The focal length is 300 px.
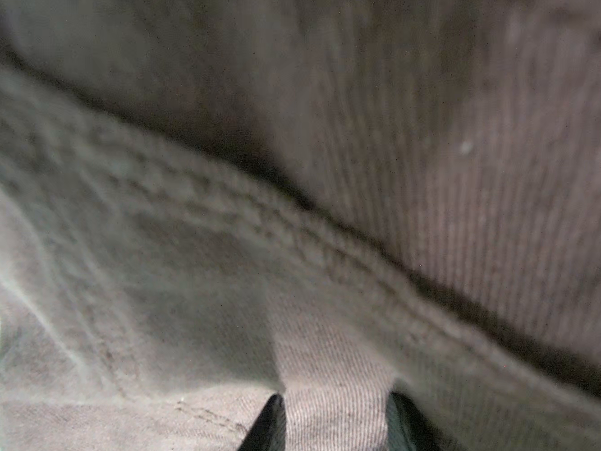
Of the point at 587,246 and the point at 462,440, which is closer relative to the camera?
the point at 587,246

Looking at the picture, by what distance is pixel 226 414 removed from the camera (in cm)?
12.1

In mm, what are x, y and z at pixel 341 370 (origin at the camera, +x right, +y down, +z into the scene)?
(13, 40, 86)

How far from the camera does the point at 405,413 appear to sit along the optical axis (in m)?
0.08

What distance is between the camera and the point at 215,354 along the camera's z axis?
0.10 m

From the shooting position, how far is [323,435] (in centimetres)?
10.2

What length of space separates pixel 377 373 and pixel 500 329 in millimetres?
35

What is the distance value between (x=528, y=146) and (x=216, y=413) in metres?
0.13

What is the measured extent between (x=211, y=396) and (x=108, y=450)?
0.08 meters

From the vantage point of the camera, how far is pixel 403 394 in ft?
0.27

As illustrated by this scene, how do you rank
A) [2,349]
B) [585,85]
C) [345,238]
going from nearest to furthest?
[585,85] → [345,238] → [2,349]

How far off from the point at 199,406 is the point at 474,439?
102mm

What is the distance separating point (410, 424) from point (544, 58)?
8.0cm

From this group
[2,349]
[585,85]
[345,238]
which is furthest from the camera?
[2,349]

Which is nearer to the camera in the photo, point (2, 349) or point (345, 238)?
point (345, 238)

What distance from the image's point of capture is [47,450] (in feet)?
0.52

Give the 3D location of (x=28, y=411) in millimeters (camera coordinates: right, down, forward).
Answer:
(-121, 79, 149)

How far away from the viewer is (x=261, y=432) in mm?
78

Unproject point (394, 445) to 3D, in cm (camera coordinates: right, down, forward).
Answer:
(2.6, 5.7, 8.0)

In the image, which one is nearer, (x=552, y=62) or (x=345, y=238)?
(x=552, y=62)

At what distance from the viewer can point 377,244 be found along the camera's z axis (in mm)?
65

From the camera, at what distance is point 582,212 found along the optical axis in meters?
0.05
